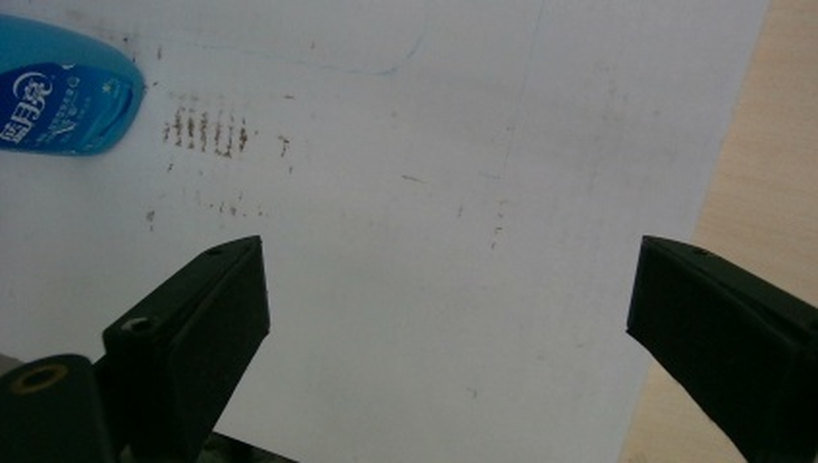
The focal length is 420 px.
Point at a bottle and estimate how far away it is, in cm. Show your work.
Pixel: (62, 99)
Edge pixels: (72, 31), (72, 155)
Size in the image = 155 - 31 = 124 px
True size ≈ 8.4 cm
Depth = focal length * true size / size in the image = 420 * 8.4 / 124 = 28.5 cm
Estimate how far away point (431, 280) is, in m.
0.293
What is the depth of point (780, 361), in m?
0.061
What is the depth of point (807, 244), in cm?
25.9
